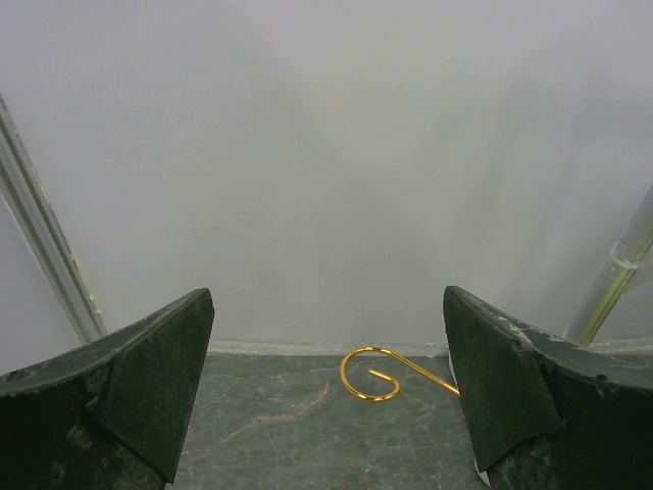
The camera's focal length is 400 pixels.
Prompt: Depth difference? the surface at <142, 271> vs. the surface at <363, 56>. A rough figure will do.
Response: My estimate is 19 cm.

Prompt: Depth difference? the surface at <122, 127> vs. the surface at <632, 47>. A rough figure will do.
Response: My estimate is 7 cm.

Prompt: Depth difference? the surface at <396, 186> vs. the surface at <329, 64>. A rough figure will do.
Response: My estimate is 8 cm.

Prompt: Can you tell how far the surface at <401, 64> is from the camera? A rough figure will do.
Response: 43 cm or so.

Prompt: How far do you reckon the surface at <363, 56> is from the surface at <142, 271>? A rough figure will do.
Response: I'd say 45 cm.

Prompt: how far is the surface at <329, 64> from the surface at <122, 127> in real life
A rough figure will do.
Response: My estimate is 26 cm.

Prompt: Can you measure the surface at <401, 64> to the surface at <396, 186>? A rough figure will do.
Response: It comes to 15 cm.

